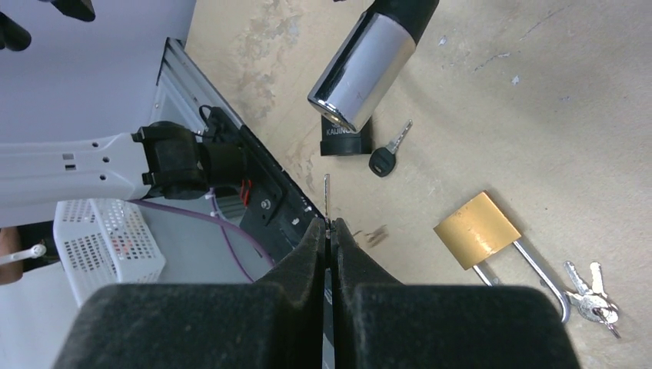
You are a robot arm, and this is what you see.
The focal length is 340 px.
Using a heat-style depth colormap where near is light and far is dark, would the silver cylinder @ (x=379, y=46) or the small key @ (x=384, y=155) be the darker patch? Answer the silver cylinder @ (x=379, y=46) or the small key @ (x=384, y=155).

the small key

If the picture were mirrored top-to-bottom, would the silver cylinder @ (x=379, y=46) then sit nearer the bottom edge than the small key @ (x=384, y=155)?

yes

